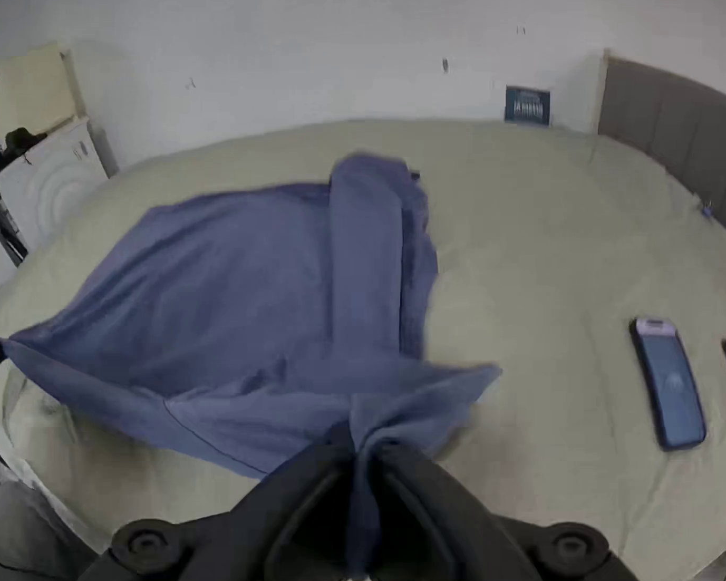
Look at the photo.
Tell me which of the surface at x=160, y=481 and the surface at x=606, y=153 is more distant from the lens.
the surface at x=606, y=153
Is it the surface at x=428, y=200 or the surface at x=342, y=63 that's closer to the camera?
the surface at x=428, y=200
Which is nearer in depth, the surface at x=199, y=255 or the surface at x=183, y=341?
the surface at x=183, y=341
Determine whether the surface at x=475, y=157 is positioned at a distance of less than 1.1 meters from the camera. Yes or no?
yes
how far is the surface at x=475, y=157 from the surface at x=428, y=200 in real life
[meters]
0.24 meters
